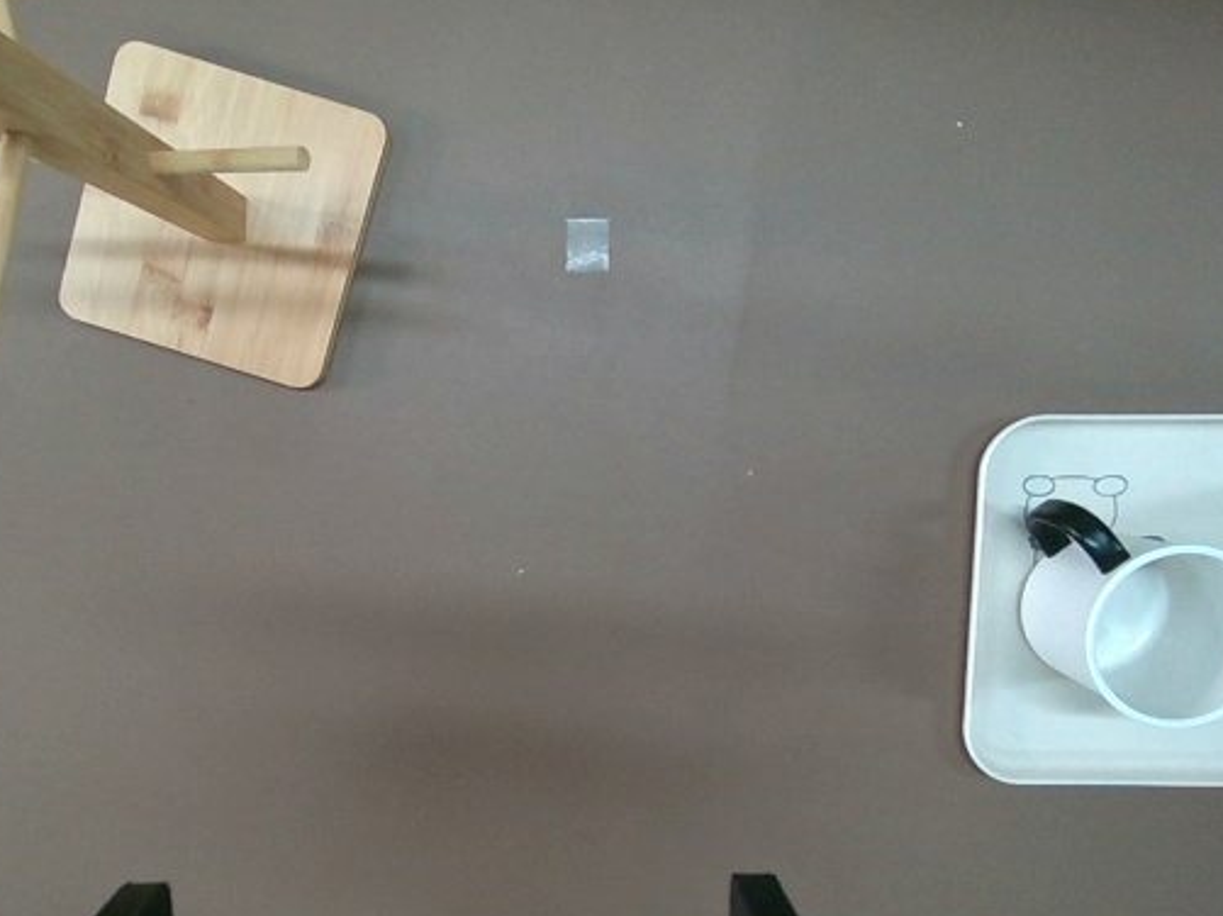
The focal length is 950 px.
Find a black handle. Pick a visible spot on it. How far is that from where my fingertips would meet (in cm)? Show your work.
Where the fingertips would meet: pixel (457, 900), depth ~ 16.4 cm
Black handle: pixel (1058, 522), depth ~ 49.6 cm
Ahead = object depth - fingertip depth = 49.6 - 16.4 = 33.2 cm
Right of the fingertips ~ 29.7 cm
Down from the fingertips ~ -7.4 cm
Total distance = sqrt(ahead**2 + right**2 + down**2) = sqrt(33.2**2 + 29.7**2 + (-7.4)**2) = 45.2 cm
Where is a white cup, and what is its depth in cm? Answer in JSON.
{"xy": [1168, 629], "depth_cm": 55.2}
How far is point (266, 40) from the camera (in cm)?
53.2
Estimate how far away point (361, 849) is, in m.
0.590
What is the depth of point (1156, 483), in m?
0.542
